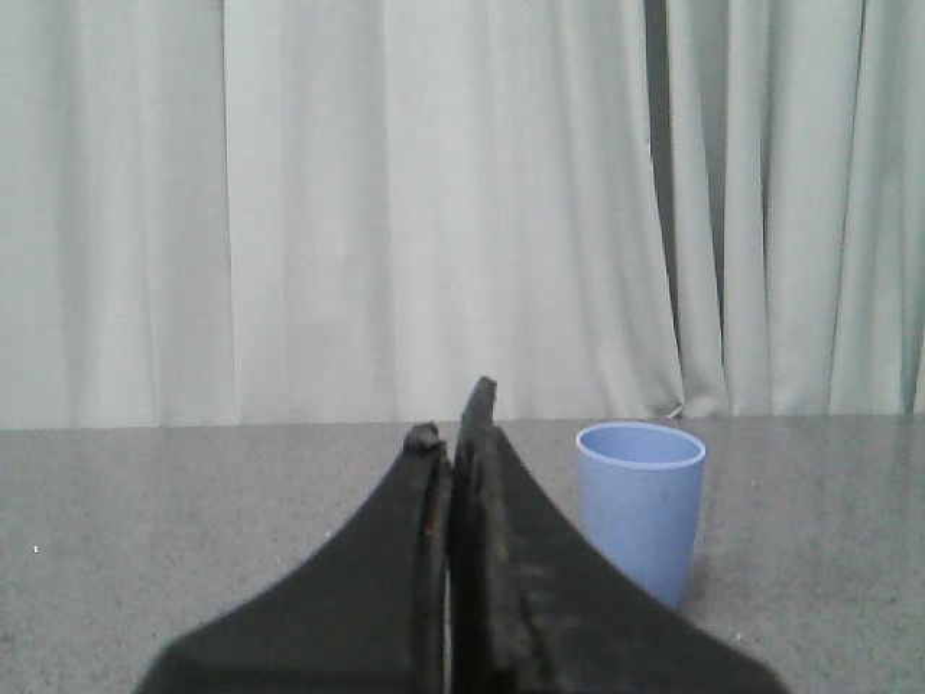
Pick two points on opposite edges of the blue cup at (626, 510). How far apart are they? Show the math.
Real size ≈ 6.7 cm
Opposite edges: (582, 505), (696, 520)
Size in pixels = √((696 − 582)² + (520 − 505)²) = 115 px
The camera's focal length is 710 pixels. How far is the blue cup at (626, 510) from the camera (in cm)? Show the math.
Depth = focal length × real size ÷ size in pixels = 710 × 6.7 ÷ 115 = 41.4 cm
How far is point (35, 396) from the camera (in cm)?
81.4
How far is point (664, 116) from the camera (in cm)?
79.3
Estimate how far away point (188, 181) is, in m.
0.78
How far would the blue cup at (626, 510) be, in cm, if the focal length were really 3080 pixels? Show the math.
Depth = focal length × real size ÷ size in pixels = 3080 × 6.7 ÷ 115 = 179.4 cm
